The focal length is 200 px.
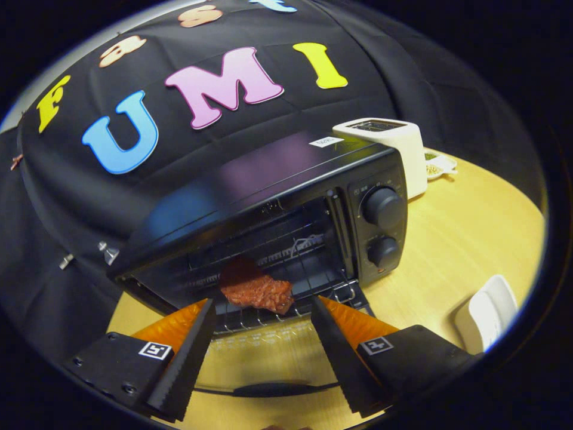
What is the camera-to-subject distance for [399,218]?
14.8cm

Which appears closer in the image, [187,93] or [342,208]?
[342,208]

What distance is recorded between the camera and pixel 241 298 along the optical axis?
0.554ft

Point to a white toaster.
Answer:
(391, 143)

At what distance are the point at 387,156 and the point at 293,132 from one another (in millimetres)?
599

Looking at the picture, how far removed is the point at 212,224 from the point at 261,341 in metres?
0.20

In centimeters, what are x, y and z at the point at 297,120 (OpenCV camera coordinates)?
(5.1, -39.0, 63.4)

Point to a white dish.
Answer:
[490, 310]

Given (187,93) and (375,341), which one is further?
(187,93)

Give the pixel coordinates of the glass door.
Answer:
(254,358)

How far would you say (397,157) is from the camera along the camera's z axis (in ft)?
0.43

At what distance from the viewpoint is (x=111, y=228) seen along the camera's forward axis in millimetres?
555

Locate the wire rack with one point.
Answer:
(254,316)

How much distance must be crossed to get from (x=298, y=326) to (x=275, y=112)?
2.286ft

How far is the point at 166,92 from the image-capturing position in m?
0.45

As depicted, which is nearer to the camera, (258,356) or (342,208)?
(342,208)

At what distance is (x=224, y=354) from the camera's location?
0.19 m

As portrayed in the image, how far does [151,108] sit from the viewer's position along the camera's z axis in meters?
0.46

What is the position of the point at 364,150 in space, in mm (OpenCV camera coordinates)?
(65, -60, 143)

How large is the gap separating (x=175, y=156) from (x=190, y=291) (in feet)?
1.81

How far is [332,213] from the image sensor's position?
14.4 cm

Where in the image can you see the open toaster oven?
(284, 221)

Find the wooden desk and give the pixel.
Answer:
(463, 239)
